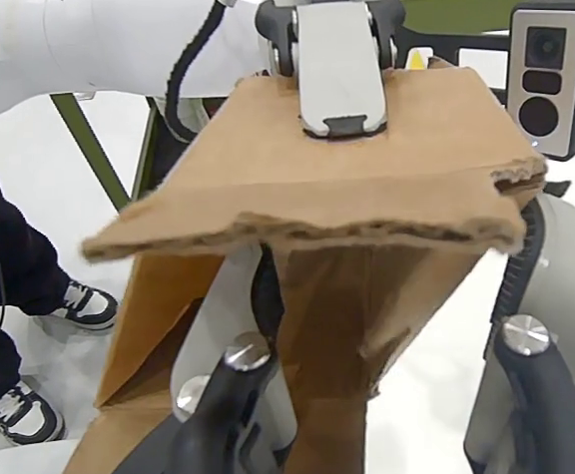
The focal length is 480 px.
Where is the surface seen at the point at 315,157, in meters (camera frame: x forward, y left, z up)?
(0.111, -0.006, 0.018)

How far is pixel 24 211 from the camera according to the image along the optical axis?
5.244 feet

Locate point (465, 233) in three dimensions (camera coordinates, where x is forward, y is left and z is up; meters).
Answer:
(0.079, -0.030, 0.001)

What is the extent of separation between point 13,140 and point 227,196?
2.006 metres

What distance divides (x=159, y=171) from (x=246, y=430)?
916 millimetres

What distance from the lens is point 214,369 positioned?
8.9 centimetres

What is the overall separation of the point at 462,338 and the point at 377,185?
1.387ft

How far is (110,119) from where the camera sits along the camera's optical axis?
1801mm

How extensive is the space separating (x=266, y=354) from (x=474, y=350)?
0.425m

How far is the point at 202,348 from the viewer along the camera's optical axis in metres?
0.100

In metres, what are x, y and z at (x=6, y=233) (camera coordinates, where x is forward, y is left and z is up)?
(0.986, 0.500, 0.009)

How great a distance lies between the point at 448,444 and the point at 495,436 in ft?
1.249

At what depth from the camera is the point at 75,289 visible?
124.2cm

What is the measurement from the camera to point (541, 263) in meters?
0.089

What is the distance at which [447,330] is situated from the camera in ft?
1.574

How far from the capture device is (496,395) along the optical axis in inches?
3.12

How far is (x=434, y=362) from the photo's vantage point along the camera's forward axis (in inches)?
18.19
